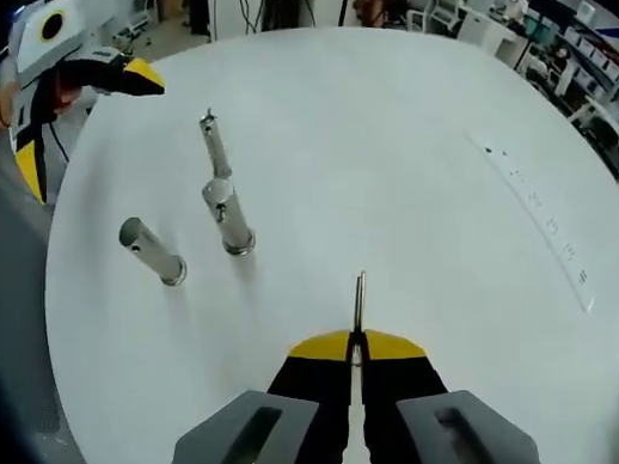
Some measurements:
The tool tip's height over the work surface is 4 centimeters.
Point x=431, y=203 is 0 centimeters above the work surface.
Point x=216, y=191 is 7 centimeters above the work surface.
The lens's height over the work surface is 18 centimeters.
